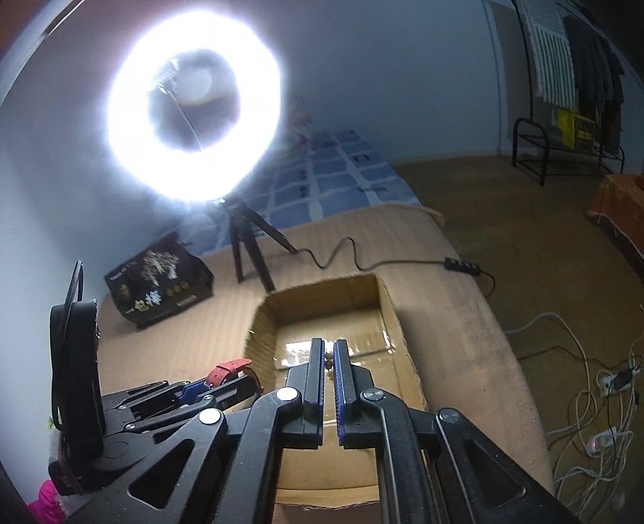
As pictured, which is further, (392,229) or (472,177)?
(472,177)

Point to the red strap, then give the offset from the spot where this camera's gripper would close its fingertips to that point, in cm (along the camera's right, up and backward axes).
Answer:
(230, 369), offset (-7.8, -3.7, -5.5)

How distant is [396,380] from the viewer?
270mm

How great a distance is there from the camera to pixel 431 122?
1.32 m

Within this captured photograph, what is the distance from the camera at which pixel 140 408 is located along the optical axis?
13.2cm

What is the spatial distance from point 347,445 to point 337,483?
0.687ft

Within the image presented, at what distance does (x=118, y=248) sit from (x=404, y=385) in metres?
1.01

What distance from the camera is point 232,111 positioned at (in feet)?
0.78

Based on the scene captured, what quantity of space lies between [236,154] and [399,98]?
4.879 ft

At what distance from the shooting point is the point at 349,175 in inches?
30.30

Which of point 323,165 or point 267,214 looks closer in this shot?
point 267,214

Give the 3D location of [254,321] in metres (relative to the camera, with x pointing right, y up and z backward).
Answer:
(-0.091, -0.054, -0.315)

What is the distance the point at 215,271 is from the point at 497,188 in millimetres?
1453

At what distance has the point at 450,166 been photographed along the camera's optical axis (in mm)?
1373

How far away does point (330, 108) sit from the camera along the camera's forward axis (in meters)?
1.27

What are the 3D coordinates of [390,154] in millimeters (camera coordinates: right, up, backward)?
(453, 854, -1502)

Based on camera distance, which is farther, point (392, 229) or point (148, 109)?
point (392, 229)

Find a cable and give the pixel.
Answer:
[361, 268]

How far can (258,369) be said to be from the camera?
0.945ft
